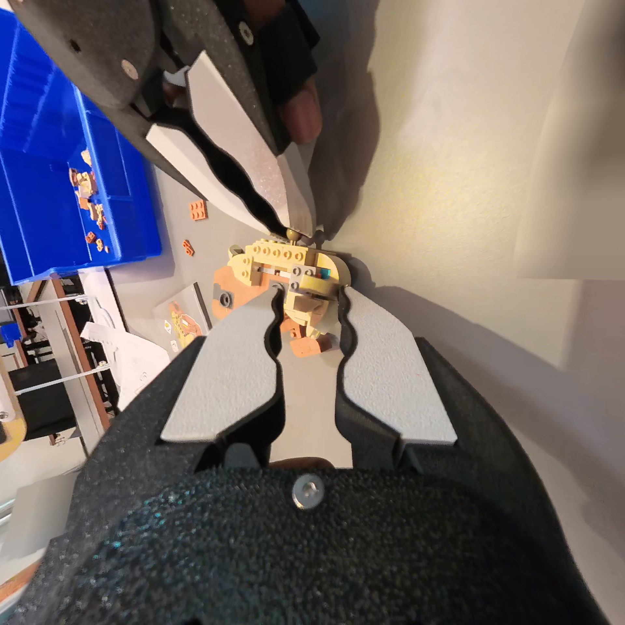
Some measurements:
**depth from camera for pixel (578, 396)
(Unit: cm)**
11.8 cm.

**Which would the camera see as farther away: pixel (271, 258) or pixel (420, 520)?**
Pixel (271, 258).

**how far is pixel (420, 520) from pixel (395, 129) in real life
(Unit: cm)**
16.5 cm.

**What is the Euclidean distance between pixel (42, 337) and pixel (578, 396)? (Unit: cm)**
464.1 cm.

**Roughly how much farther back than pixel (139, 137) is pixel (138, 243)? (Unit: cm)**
14.8 cm.

